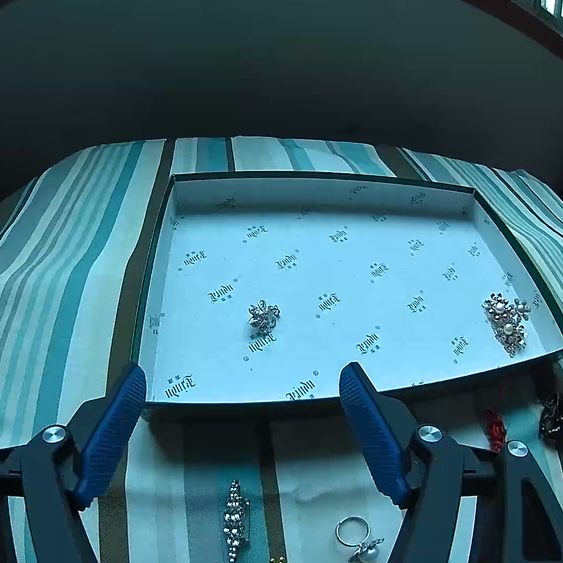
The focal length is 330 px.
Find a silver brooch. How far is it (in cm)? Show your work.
Pixel: (262, 317)
Endpoints: (259, 300), (268, 332)
Size in pixels = sqrt((268 - 259)^2 + (332 - 300)^2) = 33 px
Physical size ≈ 2.2 cm
Distance = focal length * physical size / size in pixels = 330 * 2.2 / 33 = 22.0 cm
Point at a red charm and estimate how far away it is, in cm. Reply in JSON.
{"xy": [496, 433], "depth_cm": 14.9}
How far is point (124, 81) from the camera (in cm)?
54.2
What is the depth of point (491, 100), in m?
0.558
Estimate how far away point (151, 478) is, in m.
0.153
